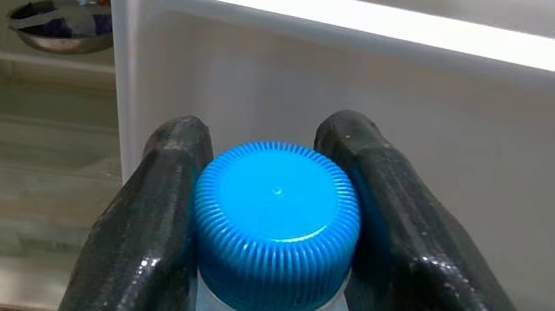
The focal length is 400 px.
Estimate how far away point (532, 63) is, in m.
0.158
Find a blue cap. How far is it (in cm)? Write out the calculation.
Position in the image: (278, 212)
Endpoints: (198, 230), (358, 230)
Size in the image = 358 - 198 = 160 px
Actual size: about 2.7 cm
Depth = focal length * actual size / size in the image = 400 * 2.7 / 160 = 6.8 cm
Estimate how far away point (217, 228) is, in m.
0.066
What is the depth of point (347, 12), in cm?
18.3
